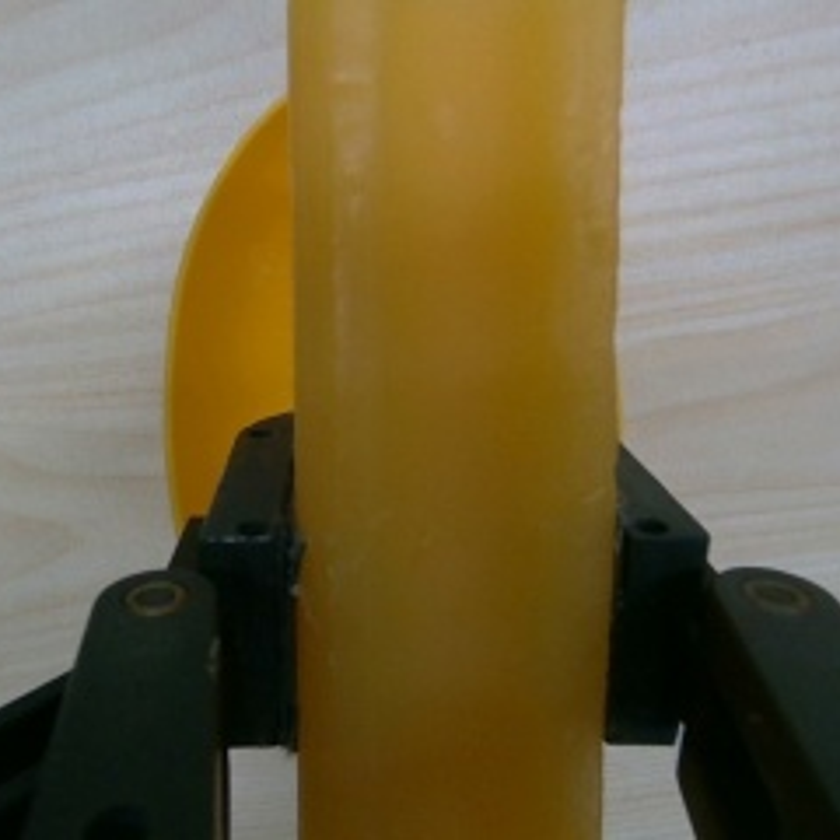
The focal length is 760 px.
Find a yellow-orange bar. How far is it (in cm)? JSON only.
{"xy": [453, 92], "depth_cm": 6.5}
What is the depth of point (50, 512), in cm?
17.9
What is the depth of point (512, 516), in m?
0.070
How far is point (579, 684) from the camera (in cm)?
7.5
